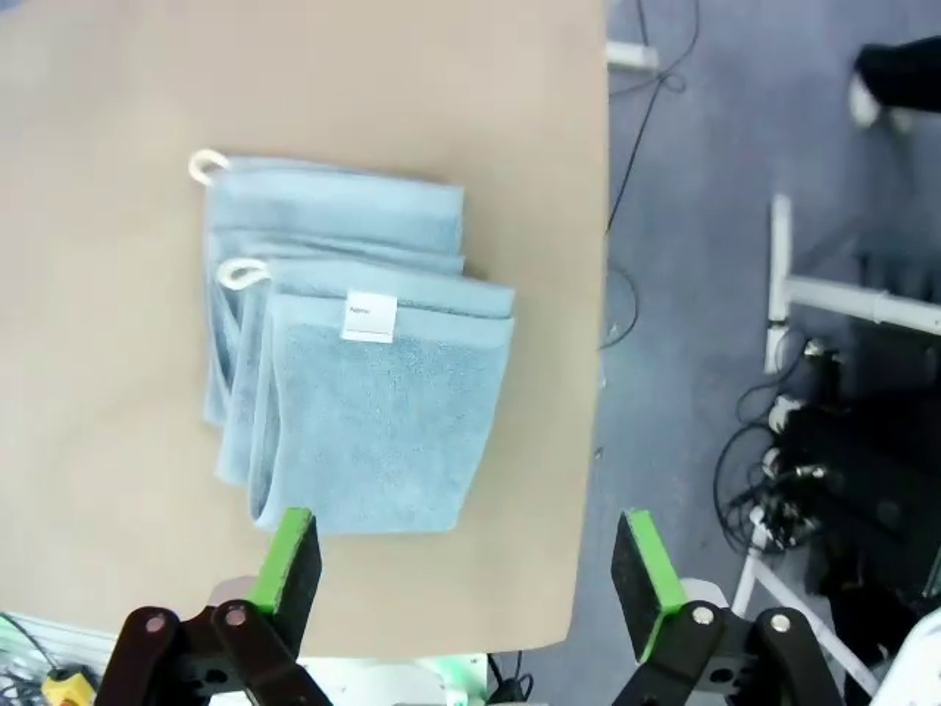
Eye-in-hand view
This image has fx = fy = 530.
A gripper closing on the white label needs an opening of about 34 mm.
Straight-line distance, the towels at (353, 368) to the white label at (368, 316): 36 mm.
